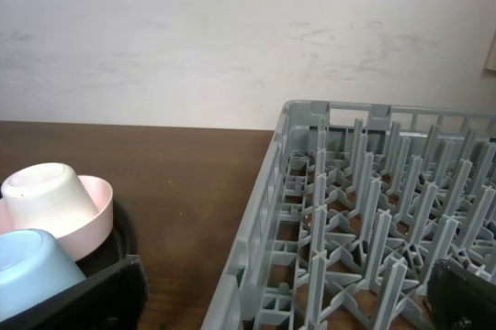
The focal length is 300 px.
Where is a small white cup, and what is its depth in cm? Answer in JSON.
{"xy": [49, 202], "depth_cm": 27.7}
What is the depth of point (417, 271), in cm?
30.1
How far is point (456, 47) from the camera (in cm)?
52.8
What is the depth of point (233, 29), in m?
0.535
